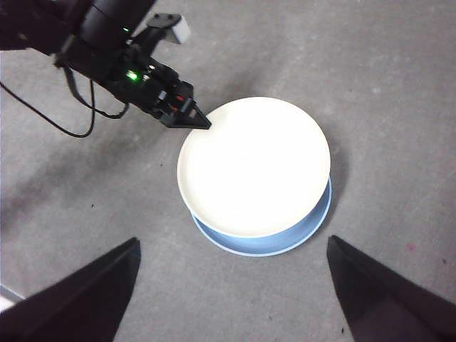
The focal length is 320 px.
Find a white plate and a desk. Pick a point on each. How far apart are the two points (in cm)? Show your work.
White plate: pixel (253, 164), depth ≈ 44.4 cm
Desk: pixel (399, 107), depth ≈ 51.5 cm
Offset in the image plane ≈ 25.4 cm
Depth offset = 51.5 - 44.4 = 7.1 cm
Straight-line distance = sqrt(offset in the image plane^2 + depth offset^2) = sqrt(25.4^2 + 7.1^2) = 26.4 cm
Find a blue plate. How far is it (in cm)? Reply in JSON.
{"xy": [285, 239], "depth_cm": 42.0}
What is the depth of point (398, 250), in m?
0.401
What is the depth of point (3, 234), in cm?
49.9
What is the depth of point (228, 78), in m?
0.610
